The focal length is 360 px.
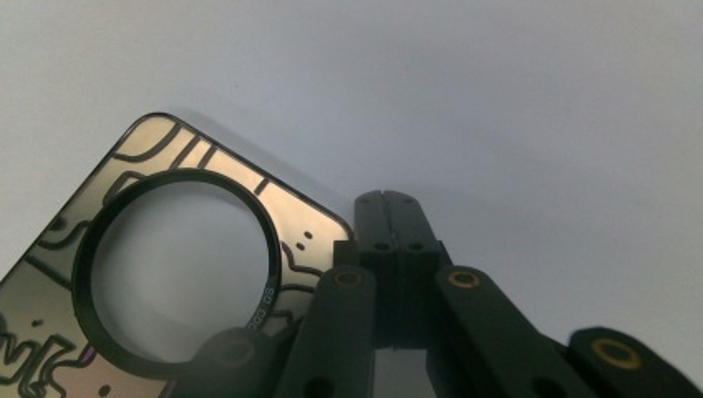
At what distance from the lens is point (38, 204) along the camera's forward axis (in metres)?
0.114

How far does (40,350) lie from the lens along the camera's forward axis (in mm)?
103

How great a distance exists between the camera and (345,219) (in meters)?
0.101

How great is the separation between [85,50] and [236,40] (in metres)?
0.052

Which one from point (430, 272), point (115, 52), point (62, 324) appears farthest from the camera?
point (115, 52)

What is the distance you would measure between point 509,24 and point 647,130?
0.192ft

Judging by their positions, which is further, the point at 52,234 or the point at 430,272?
the point at 52,234

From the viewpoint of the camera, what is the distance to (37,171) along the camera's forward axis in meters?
0.116

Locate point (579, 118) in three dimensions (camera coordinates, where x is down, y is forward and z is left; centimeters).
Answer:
(-2.7, 12.0, -7.7)

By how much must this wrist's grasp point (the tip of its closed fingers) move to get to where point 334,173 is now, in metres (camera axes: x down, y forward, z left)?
(-0.015, 0.004, 0.014)

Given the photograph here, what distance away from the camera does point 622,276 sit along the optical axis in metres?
0.110

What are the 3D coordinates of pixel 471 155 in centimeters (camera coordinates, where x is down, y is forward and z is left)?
(-1.4, 11.8, -3.9)

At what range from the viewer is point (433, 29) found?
0.416ft

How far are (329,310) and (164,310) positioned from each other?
7.2cm

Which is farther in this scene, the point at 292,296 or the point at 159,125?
the point at 159,125

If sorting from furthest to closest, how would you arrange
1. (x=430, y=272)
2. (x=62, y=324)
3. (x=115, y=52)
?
(x=115, y=52)
(x=62, y=324)
(x=430, y=272)

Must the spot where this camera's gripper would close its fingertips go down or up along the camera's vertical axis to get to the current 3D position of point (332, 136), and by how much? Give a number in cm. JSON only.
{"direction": "up", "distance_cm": 2.7}

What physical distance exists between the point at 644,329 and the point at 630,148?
0.187ft

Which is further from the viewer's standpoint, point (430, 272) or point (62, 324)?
point (62, 324)

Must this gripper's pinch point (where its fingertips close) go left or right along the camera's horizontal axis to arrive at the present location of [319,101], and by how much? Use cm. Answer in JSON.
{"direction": "left", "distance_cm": 2.0}

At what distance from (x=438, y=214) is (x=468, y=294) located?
0.168ft

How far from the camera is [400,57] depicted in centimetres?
12.5

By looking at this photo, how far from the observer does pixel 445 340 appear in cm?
6.6

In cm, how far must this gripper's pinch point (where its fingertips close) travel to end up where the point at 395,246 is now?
3.6

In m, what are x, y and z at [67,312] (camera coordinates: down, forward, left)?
(0.033, 0.105, 0.083)

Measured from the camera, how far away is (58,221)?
10.9 cm

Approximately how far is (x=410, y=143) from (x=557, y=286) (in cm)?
6.3
